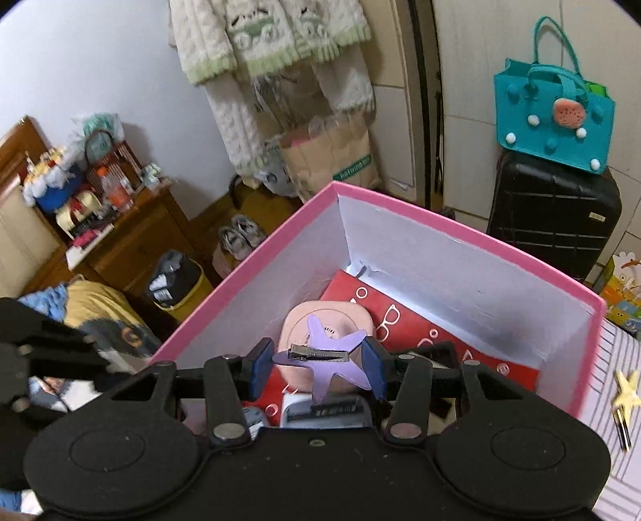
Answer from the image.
Looking at the point at 223,246 and the point at 406,493, the camera sits closer to the point at 406,493.
Looking at the point at 491,264 and the point at 504,225, the camera sits closer to the point at 491,264.
Looking at the point at 182,239 and the point at 174,168, the camera sits closer to the point at 182,239.
The point at 394,147 appears at a camera distance of 113.1 centimeters.
